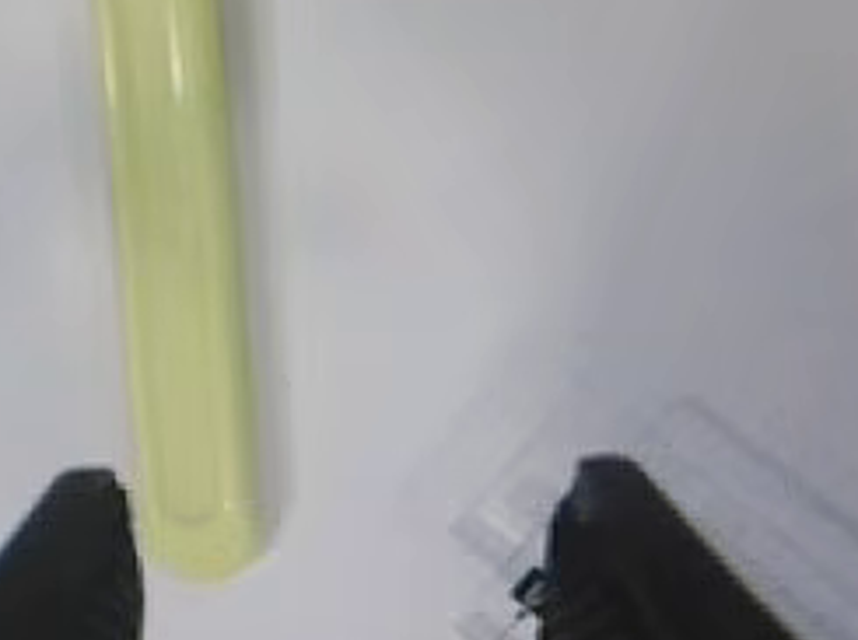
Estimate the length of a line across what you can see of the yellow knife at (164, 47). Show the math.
Real span ≈ 1.4 cm
Edges: (104, 53), (223, 42)
Span in the image = √((223 − 104)² + (53 − 42)²) = 120 px
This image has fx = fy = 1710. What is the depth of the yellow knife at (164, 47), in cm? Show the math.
Depth = focal length × real span ÷ span in the image = 1710 × 1.4 ÷ 120 = 19.9 cm
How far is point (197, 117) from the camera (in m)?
0.208
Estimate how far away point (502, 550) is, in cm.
21.5
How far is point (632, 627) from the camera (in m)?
0.092
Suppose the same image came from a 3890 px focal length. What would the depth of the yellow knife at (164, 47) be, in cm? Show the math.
Depth = focal length × real span ÷ span in the image = 3890 × 1.4 ÷ 120 = 45.4 cm
